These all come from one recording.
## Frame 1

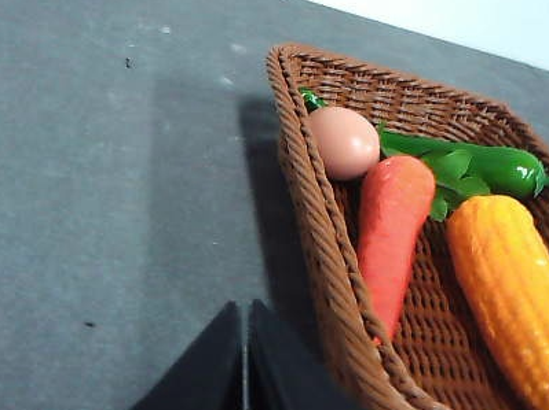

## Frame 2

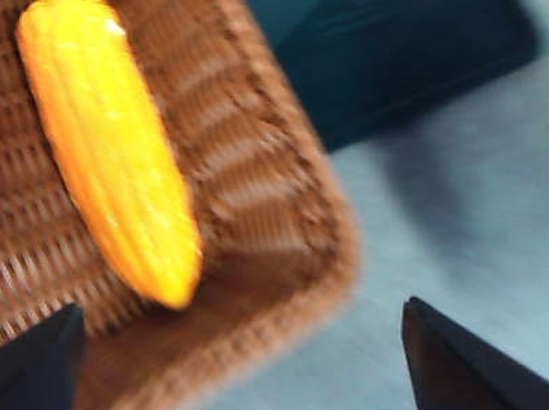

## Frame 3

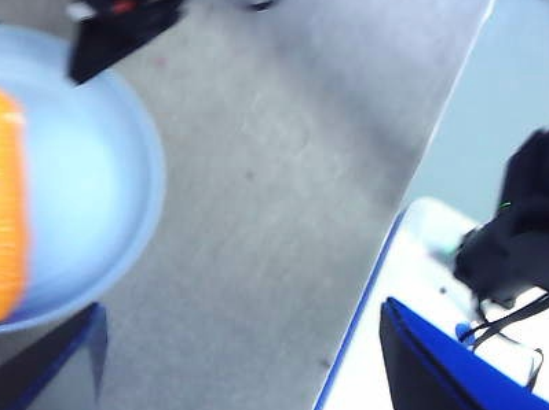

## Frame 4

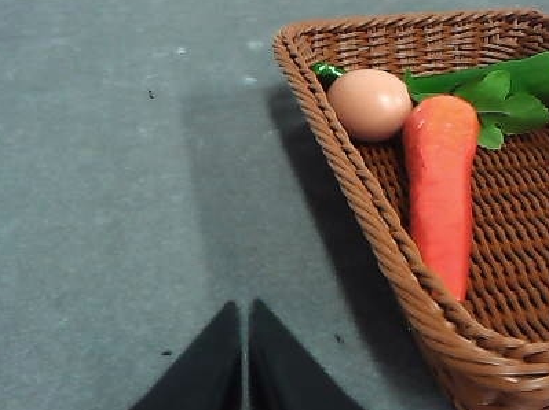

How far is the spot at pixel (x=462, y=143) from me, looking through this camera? about 32.1 centimetres
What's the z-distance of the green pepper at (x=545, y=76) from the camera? about 36.6 centimetres
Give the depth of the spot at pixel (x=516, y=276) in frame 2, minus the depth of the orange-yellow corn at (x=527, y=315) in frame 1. 10.1 centimetres
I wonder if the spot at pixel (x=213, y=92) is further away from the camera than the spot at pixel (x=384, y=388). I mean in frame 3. yes
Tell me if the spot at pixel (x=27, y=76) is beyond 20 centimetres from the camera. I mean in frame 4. yes
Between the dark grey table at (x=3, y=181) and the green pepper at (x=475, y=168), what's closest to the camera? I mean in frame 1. the dark grey table
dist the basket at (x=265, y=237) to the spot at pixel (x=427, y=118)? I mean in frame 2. about 15.7 centimetres
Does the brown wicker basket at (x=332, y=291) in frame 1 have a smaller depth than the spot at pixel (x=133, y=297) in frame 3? yes
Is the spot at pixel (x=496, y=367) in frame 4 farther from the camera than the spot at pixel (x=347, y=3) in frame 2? no
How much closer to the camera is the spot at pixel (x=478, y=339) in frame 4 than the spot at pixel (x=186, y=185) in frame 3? 31.6 centimetres
